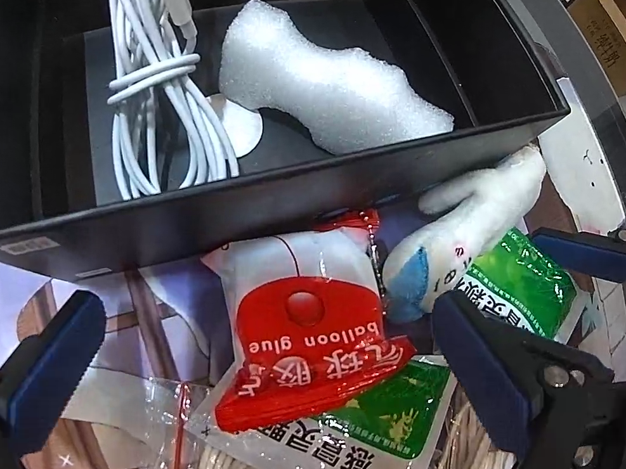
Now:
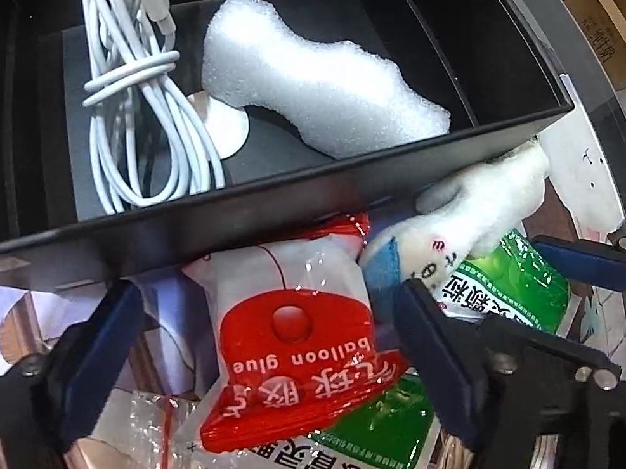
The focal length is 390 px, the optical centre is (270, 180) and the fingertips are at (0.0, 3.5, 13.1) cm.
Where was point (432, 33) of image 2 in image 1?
[437, 40]
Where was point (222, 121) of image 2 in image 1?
[237, 122]
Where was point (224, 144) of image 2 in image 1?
[240, 143]
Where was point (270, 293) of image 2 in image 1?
[284, 279]
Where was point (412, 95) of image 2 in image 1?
[417, 99]
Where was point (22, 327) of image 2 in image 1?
[41, 316]
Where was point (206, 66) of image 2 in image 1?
[223, 69]
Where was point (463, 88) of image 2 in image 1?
[466, 93]
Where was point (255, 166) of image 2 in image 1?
[269, 165]
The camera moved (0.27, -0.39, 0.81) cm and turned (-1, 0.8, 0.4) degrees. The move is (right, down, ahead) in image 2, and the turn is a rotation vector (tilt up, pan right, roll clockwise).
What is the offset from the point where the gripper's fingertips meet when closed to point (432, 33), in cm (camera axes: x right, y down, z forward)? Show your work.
Match in image 1: (437, 40)
Lens distortion: too large to triangulate
Estimated depth ≈ 14.2 cm
Right of the camera ≈ 6.7 cm
Down from the camera ≈ -6.0 cm
From the fingertips = (right, down, depth) − fingertips = (6.7, -6.0, 14.2) − (0.0, 3.5, 13.1) = (6.7, -9.5, 1.1) cm
Is that point where the fingertips would close? no
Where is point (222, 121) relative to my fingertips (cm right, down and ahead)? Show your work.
Match in image 1: (237, 122)
Lens distortion: small
With the camera's turn undone = (237, 122) rotated by (1, -0.8, -0.4) degrees = (231, 115)
Shift in x = 231 − 222 = 9 px, too small to triangulate
Estimated depth ≈ 14.3 cm
Right of the camera = (x − centre x) × depth ÷ focal length = (222 − 270) × 14.3 ÷ 390 = -1.8 cm
Down from the camera = (y − centre y) × depth ÷ focal length = (121 − 180) × 14.3 ÷ 390 = -2.2 cm
From the fingertips = (right, down, depth) − fingertips = (-1.8, -2.2, 14.3) − (0.0, 3.5, 13.1) = (-1.8, -5.7, 1.2) cm
Is that point where the fingertips would close? no
